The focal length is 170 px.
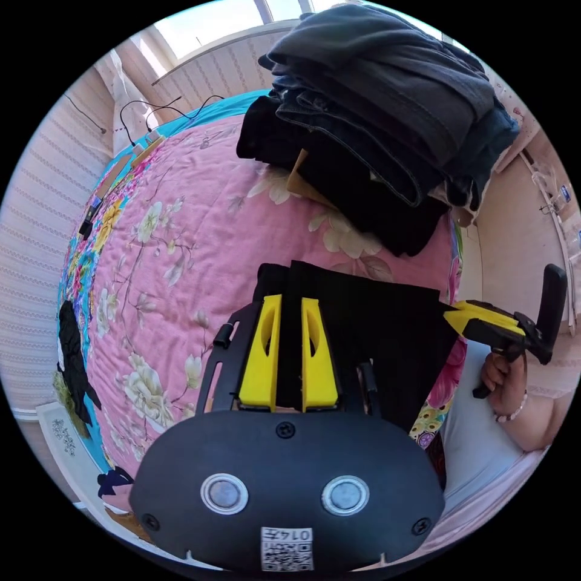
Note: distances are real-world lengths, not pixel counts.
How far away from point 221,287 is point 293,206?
16.4cm

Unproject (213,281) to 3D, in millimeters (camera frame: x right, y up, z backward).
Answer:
(-120, 23, -246)

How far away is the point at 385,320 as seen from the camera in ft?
0.705

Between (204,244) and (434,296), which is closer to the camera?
(434,296)

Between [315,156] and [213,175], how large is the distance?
0.258 metres

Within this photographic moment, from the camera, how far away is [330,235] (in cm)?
23.0

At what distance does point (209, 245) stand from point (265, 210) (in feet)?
0.360

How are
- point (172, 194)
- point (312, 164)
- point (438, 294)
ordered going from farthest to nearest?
point (172, 194), point (438, 294), point (312, 164)

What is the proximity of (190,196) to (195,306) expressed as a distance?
24.4 centimetres

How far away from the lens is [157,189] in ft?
1.043

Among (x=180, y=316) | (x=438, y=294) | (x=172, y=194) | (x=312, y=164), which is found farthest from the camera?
(x=172, y=194)

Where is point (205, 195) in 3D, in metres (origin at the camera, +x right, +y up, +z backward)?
(-0.176, 0.204, -0.283)

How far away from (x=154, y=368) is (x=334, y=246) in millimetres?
389

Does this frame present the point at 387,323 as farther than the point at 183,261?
No

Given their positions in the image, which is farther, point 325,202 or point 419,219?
point 325,202

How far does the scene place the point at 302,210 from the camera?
0.240m

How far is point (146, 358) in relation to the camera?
0.254m

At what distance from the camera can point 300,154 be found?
17.4 cm

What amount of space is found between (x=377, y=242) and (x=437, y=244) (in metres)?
0.111

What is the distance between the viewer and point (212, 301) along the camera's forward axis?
0.239m

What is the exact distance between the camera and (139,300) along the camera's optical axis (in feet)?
0.885

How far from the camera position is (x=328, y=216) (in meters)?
0.235

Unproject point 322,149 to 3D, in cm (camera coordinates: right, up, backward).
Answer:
(3.4, 16.6, -14.8)
